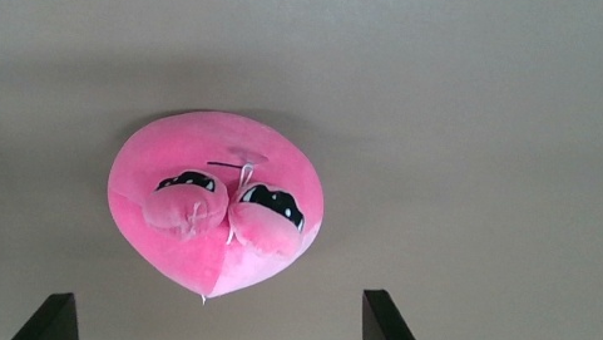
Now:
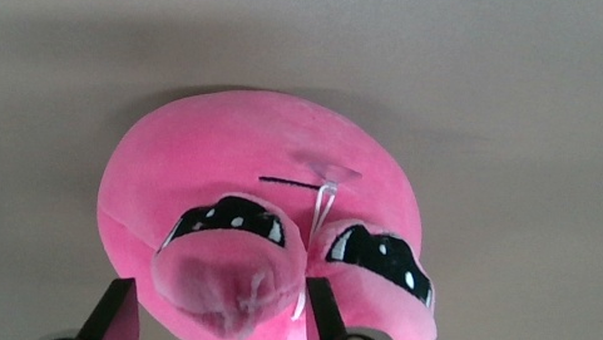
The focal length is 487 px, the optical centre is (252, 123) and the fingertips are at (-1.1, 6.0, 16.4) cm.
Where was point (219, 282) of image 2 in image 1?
[177, 209]
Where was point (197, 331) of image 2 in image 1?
[168, 243]
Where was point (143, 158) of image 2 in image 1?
[136, 155]
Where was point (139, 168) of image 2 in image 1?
[134, 161]
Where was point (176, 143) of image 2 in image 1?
[157, 144]
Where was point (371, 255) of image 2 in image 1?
[266, 199]
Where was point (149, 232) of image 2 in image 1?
[141, 198]
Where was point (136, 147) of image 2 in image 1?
[131, 149]
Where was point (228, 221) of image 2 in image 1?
[184, 181]
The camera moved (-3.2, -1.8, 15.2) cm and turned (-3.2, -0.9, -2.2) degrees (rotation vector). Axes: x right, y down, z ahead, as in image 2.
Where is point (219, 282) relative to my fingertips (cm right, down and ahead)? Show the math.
In image 1: (177, 209)
Lens distortion: small
With the camera's turn undone = (177, 209) rotated by (3.2, 0.9, 2.2) degrees = (183, 178)
Parallax in y = 178 - 282 = -104 px
Pixels from centre = 178 - 123 = 55 px
Depth = (focal length * move down - pixels from centre * move ahead) / parallax = (487 * (-1.8) - 55 * 15.2) / (-104) = (-876.6 - 836) / (-104) = -1712.6 / (-104) = 16.5 cm
Right of the camera = (x - centre x) * depth / focal length = (219 - 252) * 16.5 / 487 = -1.1 cm
Down from the camera = (y - centre y) * depth / focal length = (282 - 123) * 16.5 / 487 = 5.4 cm
Offset = (right, down, depth) - fingertips = (-1.1, 5.4, 16.5) - (-1.1, 6.0, 16.4) = (0.0, -0.6, 0.1) cm
If I closed now, would that point be between the fingertips? yes
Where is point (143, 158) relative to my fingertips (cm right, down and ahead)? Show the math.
In image 1: (136, 155)
Lens distortion: small
With the camera's turn undone = (136, 155) rotated by (3.2, 0.9, 2.2) degrees = (144, 123)
Parallax in y = 123 - 158 = -35 px
Pixels from centre = 123 - 123 = 0 px
Depth = (focal length * move down - pixels from centre * move ahead) / parallax = (487 * (-1.8) - 0 * 15.2) / (-35) = (-876.6 - 0) / (-35) = -876.6 / (-35) = 25.0 cm
Right of the camera = (x - centre x) * depth / focal length = (143 - 252) * 25.0 / 487 = -5.6 cm
Down from the camera = (y - centre y) * depth / focal length = (158 - 123) * 25.0 / 487 = 1.8 cm
Offset = (right, down, depth) - fingertips = (-5.6, 1.8, 25.0) - (-1.1, 6.0, 16.4) = (-4.5, -4.2, 8.6) cm
If I closed now, would that point be between the fingertips? no
